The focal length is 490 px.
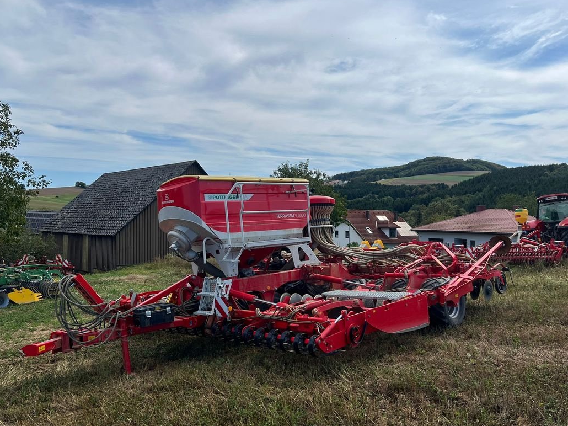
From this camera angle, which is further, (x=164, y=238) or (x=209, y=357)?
(x=164, y=238)

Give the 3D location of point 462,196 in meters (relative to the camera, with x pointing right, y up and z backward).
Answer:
(24.28, 2.26, -67.23)

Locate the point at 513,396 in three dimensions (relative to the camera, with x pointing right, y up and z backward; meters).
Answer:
(1.94, -1.55, -4.15)

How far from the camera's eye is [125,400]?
14.7 feet

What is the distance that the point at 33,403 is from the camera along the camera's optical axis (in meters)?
4.62

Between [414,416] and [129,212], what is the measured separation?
21.9 metres

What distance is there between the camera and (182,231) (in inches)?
248

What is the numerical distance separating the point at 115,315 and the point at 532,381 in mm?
4320

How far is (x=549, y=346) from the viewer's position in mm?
5633

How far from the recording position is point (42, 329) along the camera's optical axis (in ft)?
26.9

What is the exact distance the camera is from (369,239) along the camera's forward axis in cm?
4820

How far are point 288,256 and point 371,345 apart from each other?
8.45ft

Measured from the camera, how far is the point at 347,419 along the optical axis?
3887mm

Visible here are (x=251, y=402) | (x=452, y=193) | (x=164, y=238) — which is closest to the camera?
(x=251, y=402)

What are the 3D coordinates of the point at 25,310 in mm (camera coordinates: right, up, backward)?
(-5494, -2066, -10224)

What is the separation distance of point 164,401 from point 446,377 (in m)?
2.68

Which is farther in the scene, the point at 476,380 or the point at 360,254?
the point at 360,254

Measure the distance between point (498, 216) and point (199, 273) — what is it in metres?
34.9

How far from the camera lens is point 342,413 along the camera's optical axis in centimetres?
400

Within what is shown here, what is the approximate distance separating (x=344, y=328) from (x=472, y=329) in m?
2.45

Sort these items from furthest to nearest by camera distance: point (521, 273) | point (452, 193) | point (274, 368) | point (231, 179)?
point (452, 193)
point (521, 273)
point (231, 179)
point (274, 368)

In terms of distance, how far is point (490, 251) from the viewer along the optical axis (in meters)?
8.07

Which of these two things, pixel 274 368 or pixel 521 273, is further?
pixel 521 273
